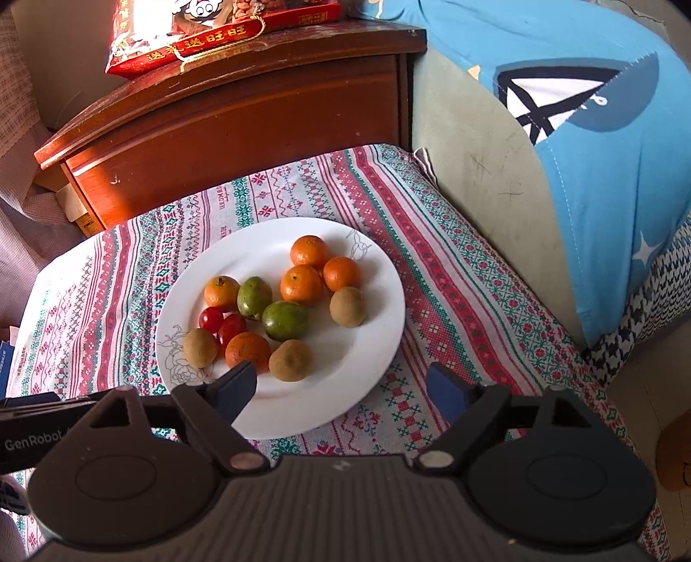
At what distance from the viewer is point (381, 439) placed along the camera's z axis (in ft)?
0.601

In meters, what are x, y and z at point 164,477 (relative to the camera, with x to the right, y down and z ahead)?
(-0.033, 0.035, 0.046)

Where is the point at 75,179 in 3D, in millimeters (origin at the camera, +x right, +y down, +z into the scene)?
(-343, -144, 290)

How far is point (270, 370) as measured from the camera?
20.1 cm

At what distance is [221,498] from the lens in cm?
4.4

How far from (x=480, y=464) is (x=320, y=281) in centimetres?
19.6

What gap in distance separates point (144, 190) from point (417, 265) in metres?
0.337

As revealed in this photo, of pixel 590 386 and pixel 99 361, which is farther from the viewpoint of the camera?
pixel 99 361

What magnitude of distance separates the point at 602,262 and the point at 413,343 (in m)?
0.141

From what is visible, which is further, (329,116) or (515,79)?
(329,116)

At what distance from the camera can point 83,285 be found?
0.301 m

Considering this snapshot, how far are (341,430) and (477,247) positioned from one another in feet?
0.603

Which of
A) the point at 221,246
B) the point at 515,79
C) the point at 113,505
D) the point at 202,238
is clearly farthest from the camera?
the point at 202,238

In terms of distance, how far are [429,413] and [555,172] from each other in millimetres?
174

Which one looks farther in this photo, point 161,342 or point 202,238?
point 202,238

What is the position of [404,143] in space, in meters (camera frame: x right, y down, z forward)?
(0.083, -0.192, 0.386)

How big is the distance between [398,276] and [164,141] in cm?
29.9

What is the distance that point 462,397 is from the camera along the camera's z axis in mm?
93

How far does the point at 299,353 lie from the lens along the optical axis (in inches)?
7.82

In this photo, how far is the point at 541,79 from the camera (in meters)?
0.141

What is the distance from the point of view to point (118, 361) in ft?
0.764

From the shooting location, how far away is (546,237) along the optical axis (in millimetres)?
196

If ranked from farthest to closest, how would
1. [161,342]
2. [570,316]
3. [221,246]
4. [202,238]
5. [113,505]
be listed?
[202,238] → [221,246] → [161,342] → [570,316] → [113,505]
